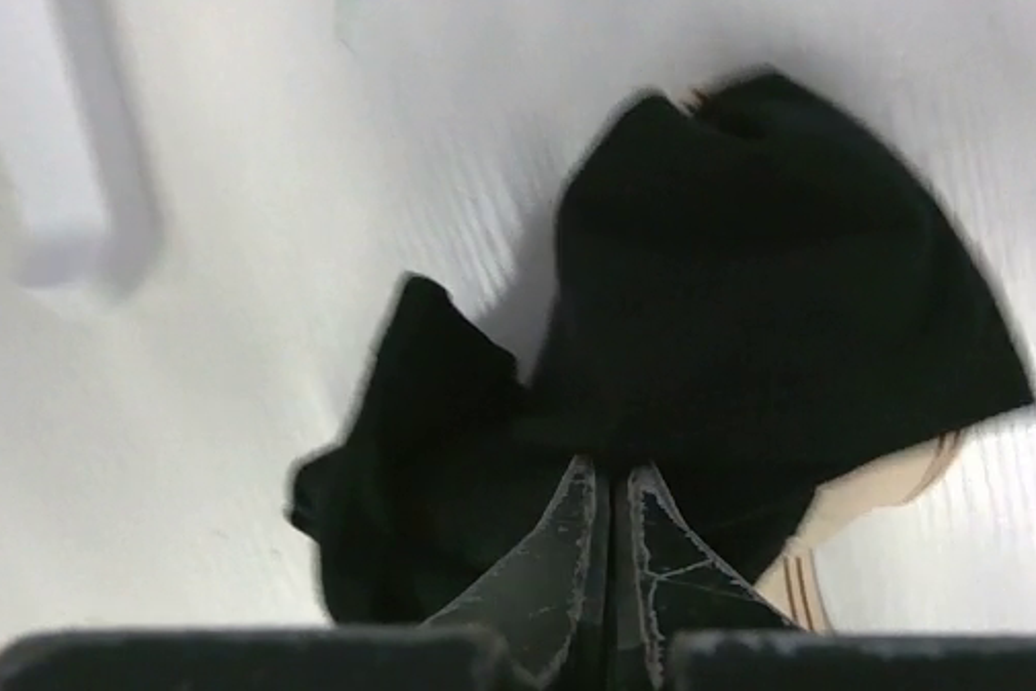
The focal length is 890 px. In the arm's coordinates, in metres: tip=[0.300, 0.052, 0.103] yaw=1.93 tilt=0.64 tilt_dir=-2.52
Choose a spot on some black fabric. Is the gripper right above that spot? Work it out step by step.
Black fabric: pixel (780, 341)
Going straight down, the gripper lands at: (635, 424)
Gap right in the image: about 0.027 m
Gap up in the image: about 0.015 m
Image right, in the arm's axes = (cos(yaw), sin(yaw)) = (cos(1.93), sin(1.93)) = (-0.352, 0.936)
Image up, in the arm's axes = (-sin(yaw), cos(yaw)) = (-0.936, -0.352)
Move = gap right * image right + gap up * image up = 0.027 * (-0.352, 0.936) + 0.015 * (-0.936, -0.352) = (-0.024, 0.020) m
New position = tip + move = (0.300, 0.052) + (-0.024, 0.020) = (0.276, 0.072) m
Length of the move = sqrt((-0.024)^2 + 0.020^2) = 0.031 m
Lined up (within 0.02 m)? 0.031 >= 0.02, so no
